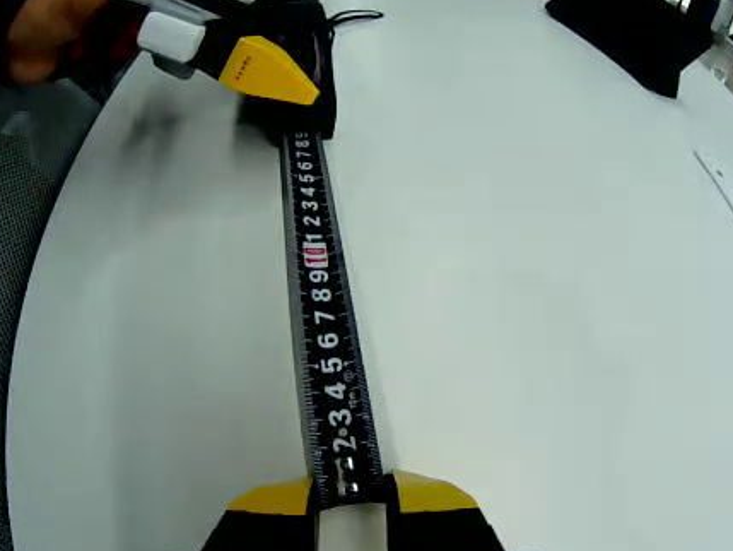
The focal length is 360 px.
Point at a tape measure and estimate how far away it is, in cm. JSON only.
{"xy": [334, 394], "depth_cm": 12.6}
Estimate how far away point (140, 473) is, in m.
0.128
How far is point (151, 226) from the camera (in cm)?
18.6
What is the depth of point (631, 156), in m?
0.197
